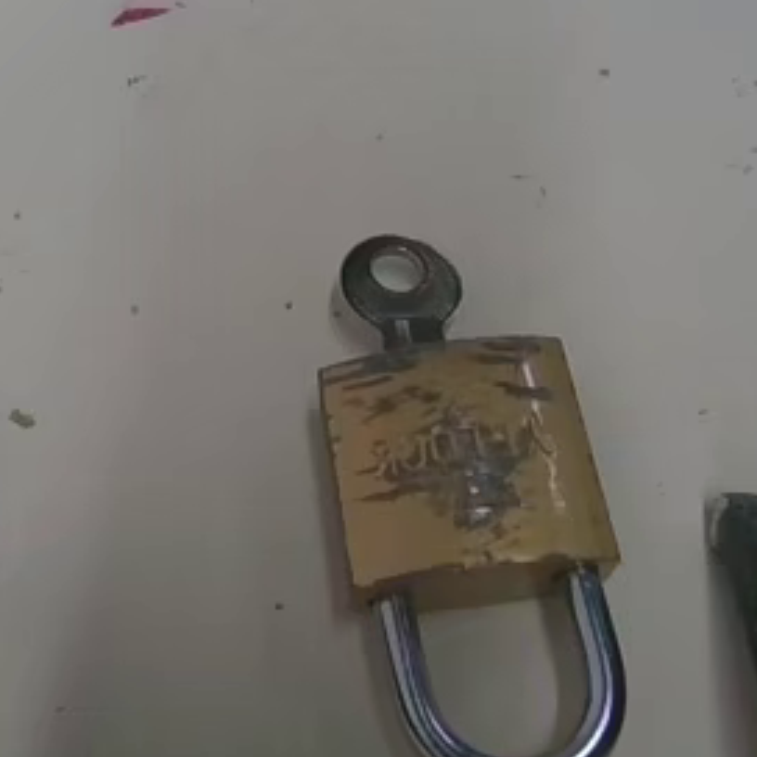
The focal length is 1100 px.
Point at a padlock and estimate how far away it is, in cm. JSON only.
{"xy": [466, 474], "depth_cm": 9.7}
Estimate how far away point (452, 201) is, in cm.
12.3
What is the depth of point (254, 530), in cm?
10.7
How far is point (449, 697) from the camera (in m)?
0.10
